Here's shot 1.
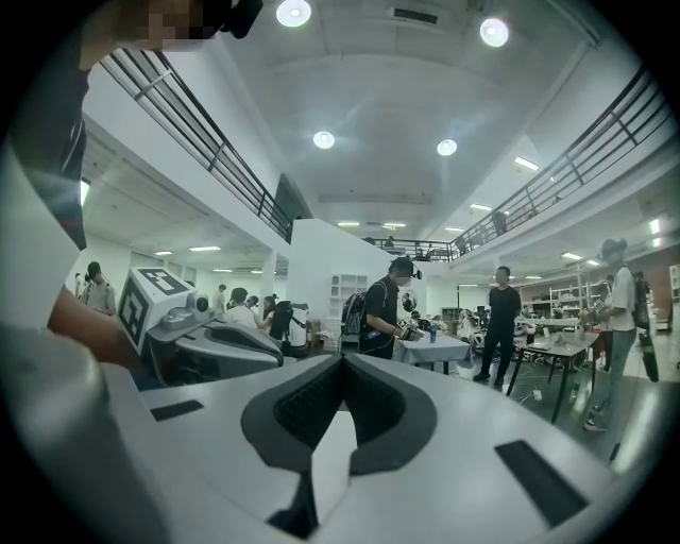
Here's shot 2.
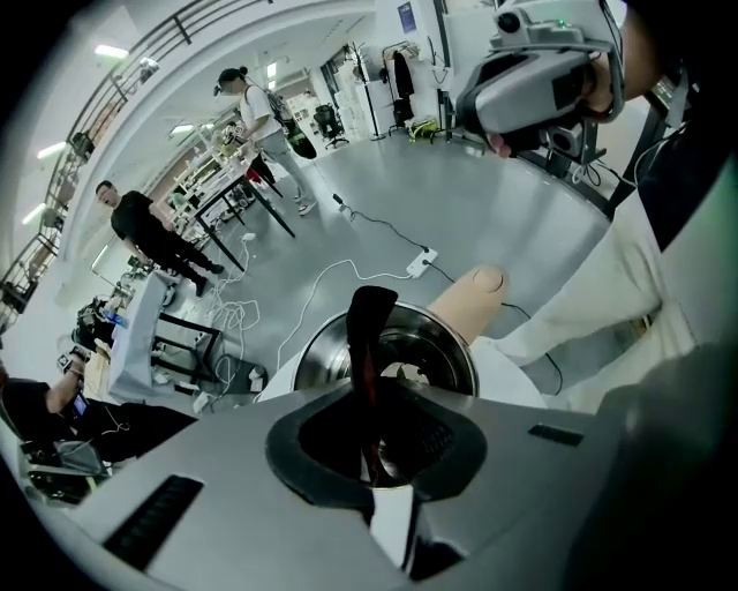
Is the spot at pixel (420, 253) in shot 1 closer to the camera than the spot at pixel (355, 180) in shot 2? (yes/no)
No.

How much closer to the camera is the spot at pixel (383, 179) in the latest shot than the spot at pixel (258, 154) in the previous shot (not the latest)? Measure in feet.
4.6 feet.

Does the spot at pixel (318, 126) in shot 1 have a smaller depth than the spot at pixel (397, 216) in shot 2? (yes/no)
No.

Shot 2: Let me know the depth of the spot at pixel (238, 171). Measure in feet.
Approximately 4.1 feet.

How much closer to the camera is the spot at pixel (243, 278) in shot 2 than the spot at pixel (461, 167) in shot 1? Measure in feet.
8.4 feet.

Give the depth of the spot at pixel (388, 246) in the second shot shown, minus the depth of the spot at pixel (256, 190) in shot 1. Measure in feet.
-6.4 feet.

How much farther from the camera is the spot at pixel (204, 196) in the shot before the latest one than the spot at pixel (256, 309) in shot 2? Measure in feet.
1.9 feet.

